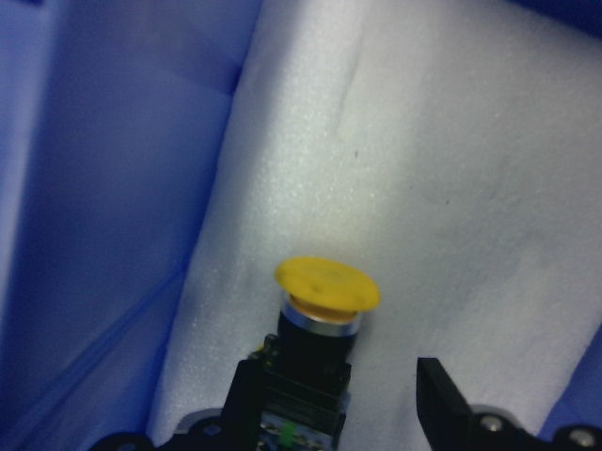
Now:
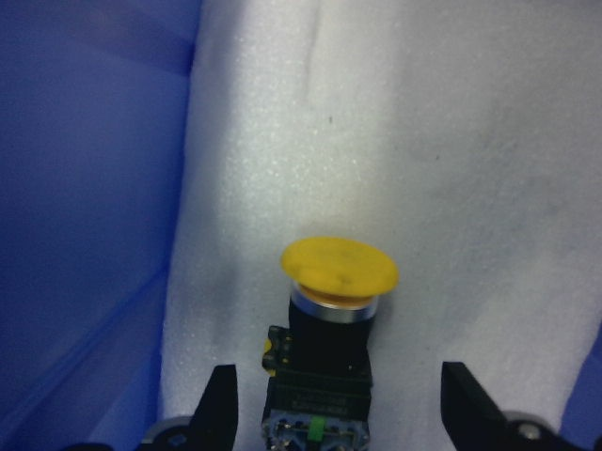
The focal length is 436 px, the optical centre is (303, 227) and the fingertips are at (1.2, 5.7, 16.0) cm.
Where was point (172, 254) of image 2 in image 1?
[193, 256]
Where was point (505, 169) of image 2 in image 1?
[506, 220]
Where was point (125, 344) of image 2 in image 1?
[144, 335]
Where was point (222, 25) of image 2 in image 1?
[270, 55]
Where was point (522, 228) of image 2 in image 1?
[514, 276]
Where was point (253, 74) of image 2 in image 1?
[292, 103]
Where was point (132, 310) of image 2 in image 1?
[154, 305]
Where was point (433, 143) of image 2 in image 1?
[445, 188]
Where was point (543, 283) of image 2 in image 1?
[526, 329]
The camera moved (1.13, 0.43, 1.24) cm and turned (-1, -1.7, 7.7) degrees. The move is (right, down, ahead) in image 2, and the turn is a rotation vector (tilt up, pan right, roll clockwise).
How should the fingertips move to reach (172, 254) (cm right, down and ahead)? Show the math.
Same point in image 1: (193, 256)
Lens distortion: small
With the camera's turn undone = (193, 256) rotated by (1, 1.7, -7.7) degrees = (211, 262)
Disparity in x = 211 − 172 = 39 px
Pixels from centre = 211 − 303 = -92 px
Depth = (focal length × move right − pixels from centre × move ahead) / disparity = (436 × 1.13 − (-92) × 1.24) / 39 = (492.68 − (-114.08)) / 39 = 606.76 / 39 = 15.6 cm
Right of the camera = (x − centre x) × depth / focal length = (172 − 303) × 15.6 / 436 = -4.7 cm
Down from the camera = (y − centre y) × depth / focal length = (254 − 227) × 15.6 / 436 = 1.0 cm
Offset = (right, down, depth) − fingertips = (-4.7, 1.0, 15.6) − (1.2, 5.7, 16.0) = (-5.9, -4.7, -0.4) cm
Between the fingers? no
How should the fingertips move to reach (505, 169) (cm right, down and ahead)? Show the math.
Same point in image 1: (506, 220)
Lens distortion: small
With the camera's turn undone = (506, 220) rotated by (1, 1.7, -7.7) degrees = (519, 184)
Disparity in y = 184 − 169 = 15 px
Pixels from centre = 184 − 227 = -43 px
Depth = (focal length × move down − pixels from centre × move ahead) / disparity = (436 × 0.43 − (-43) × 1.24) / 15 = (187.48 − (-53.32)) / 15 = 240.8 / 15 = 16.1 cm
Right of the camera = (x − centre x) × depth / focal length = (505 − 303) × 16.1 / 436 = 7.5 cm
Down from the camera = (y − centre y) × depth / focal length = (169 − 227) × 16.1 / 436 = -2.1 cm
Offset = (right, down, depth) − fingertips = (7.5, -2.1, 16.1) − (1.2, 5.7, 16.0) = (6.3, -7.8, 0.1) cm
Between the fingers? no
